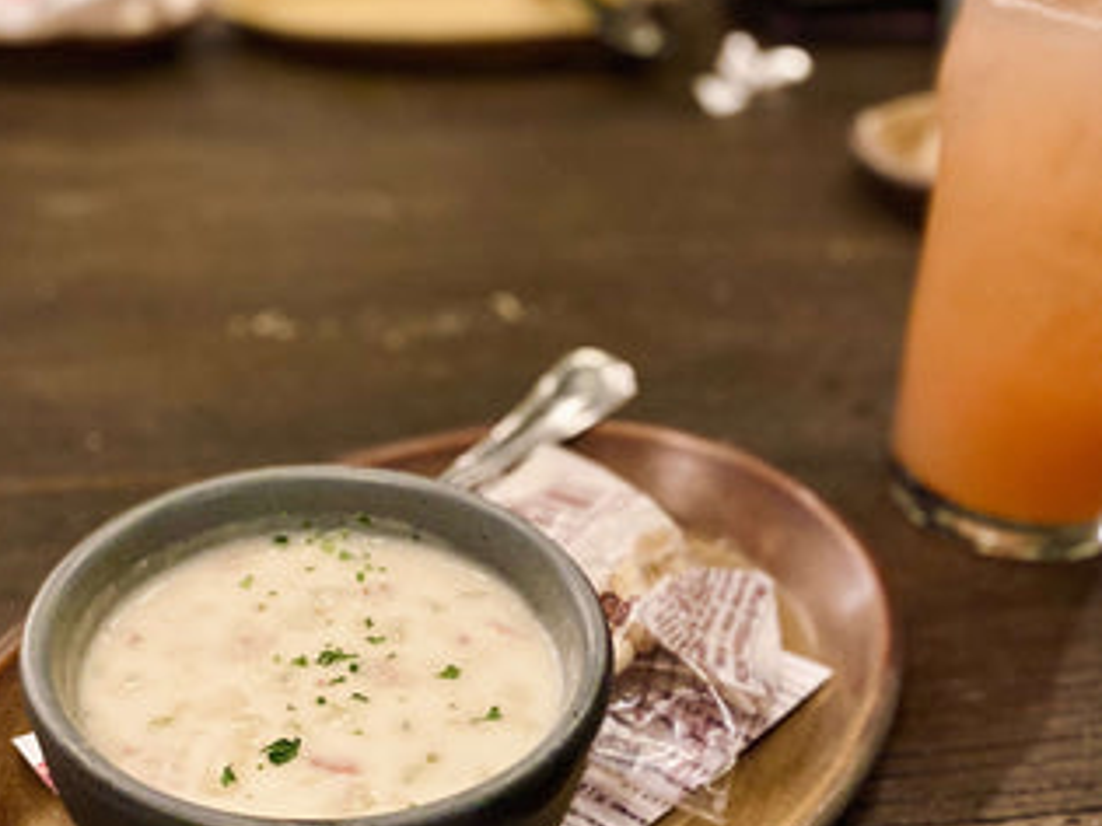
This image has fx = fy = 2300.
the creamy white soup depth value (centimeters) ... 49.2
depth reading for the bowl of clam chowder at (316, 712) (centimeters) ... 48.1
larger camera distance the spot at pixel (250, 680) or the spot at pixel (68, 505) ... spot at pixel (68, 505)
